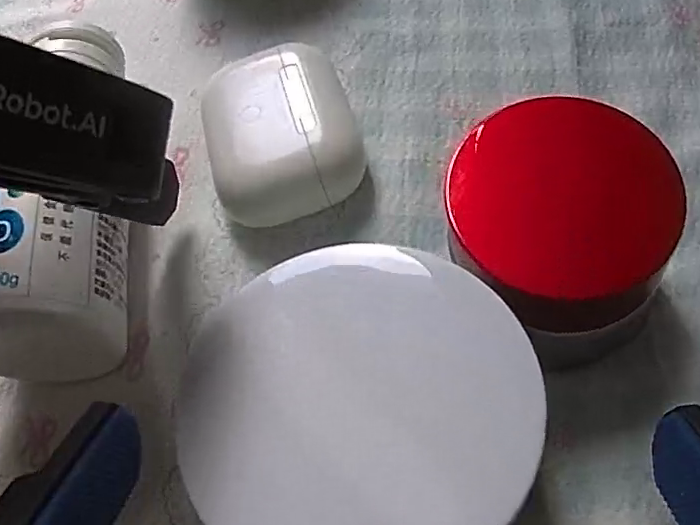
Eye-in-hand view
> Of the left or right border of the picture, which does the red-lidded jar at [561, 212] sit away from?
Left
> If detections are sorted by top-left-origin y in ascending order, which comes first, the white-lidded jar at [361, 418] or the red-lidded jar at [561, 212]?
The red-lidded jar
